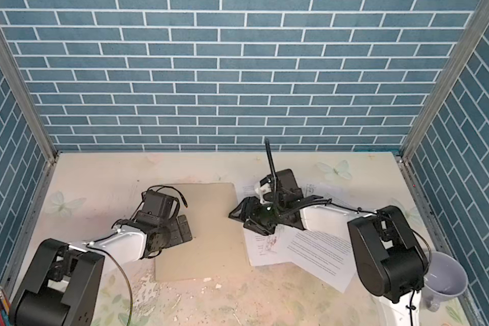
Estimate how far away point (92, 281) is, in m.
0.512
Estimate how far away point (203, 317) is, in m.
0.889
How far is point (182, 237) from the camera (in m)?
0.904
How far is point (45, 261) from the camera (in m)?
0.514
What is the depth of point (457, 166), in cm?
103.4
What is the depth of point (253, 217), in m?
0.939
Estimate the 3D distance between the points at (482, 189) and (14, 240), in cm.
125.7
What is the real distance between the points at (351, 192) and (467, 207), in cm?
30.1
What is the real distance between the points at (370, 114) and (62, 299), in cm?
103.2
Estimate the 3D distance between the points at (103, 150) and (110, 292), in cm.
52.4
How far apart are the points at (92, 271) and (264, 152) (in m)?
0.511
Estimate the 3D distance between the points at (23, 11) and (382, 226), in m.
0.949
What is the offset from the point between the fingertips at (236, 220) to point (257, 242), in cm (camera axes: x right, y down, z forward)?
5.5, 6.2, -1.3
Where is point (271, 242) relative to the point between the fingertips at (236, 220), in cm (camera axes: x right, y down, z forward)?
9.3, 6.0, -2.2
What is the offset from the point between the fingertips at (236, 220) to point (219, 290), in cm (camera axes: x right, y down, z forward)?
-5.0, 16.7, -10.5
